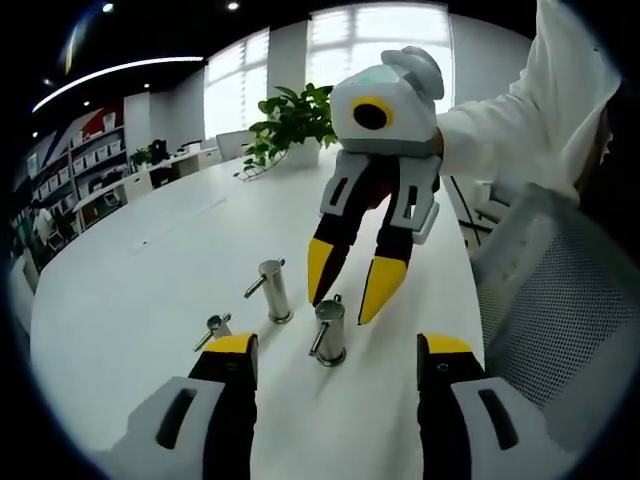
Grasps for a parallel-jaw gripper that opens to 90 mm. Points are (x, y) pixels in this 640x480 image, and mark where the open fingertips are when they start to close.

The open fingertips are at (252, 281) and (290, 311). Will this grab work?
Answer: Yes

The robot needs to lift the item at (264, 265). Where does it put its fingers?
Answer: [[231, 309], [310, 280]]

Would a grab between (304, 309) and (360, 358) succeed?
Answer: Yes

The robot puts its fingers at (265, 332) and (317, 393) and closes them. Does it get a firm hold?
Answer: No

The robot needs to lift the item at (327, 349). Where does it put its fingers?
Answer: [[306, 321], [347, 352]]

